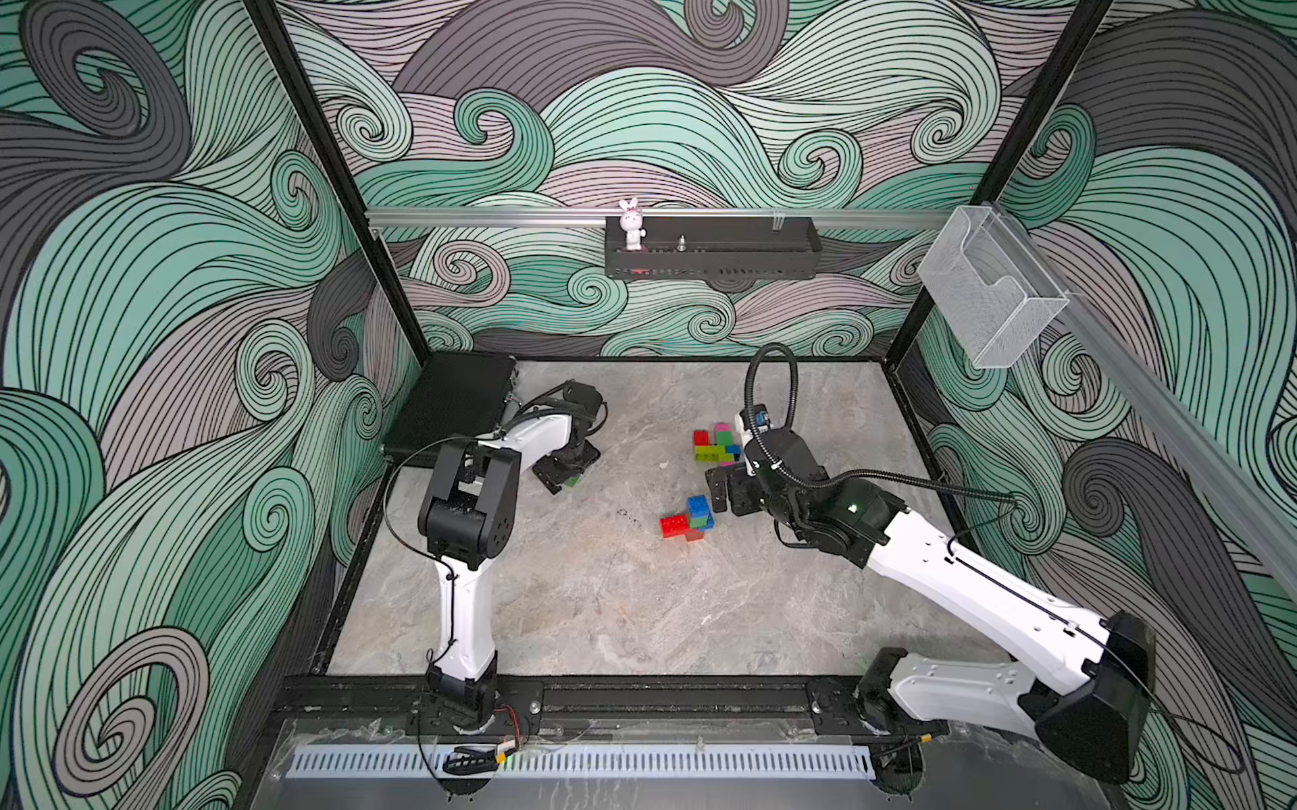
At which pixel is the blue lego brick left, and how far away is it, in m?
(698, 504), 0.850 m
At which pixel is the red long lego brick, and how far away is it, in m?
(675, 525), 0.886 m
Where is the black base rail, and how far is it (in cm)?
(774, 705), 76.4 cm
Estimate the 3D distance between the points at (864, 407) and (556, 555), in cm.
76.9
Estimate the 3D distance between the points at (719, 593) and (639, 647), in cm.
16.7
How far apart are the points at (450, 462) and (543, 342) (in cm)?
70.1
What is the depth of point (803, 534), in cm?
53.2
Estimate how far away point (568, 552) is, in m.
0.917
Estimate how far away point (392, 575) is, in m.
0.888
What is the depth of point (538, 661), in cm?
79.9
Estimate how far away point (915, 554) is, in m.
0.475
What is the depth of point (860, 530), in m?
0.497
